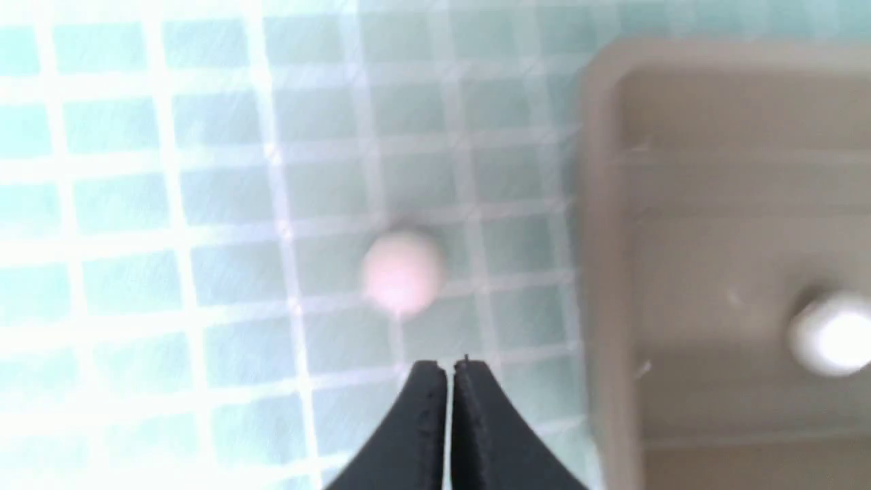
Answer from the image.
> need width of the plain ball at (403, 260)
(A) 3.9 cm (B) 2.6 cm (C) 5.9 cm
A
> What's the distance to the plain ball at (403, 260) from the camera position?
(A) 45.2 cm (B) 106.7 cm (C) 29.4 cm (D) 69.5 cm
C
